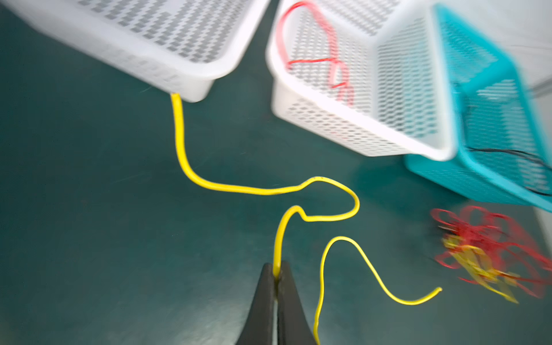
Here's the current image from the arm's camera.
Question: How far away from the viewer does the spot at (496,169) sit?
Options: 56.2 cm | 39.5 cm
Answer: 39.5 cm

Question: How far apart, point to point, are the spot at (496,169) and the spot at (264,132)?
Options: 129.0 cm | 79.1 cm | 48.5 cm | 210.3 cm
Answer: 48.5 cm

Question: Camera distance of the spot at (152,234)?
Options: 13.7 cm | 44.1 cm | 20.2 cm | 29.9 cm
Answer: 20.2 cm

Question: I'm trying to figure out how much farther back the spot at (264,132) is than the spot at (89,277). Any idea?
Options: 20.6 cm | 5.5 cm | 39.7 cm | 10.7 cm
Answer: 10.7 cm

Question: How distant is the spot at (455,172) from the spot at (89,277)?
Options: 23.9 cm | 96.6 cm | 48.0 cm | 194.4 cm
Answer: 48.0 cm

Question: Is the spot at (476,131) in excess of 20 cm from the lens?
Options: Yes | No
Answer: Yes

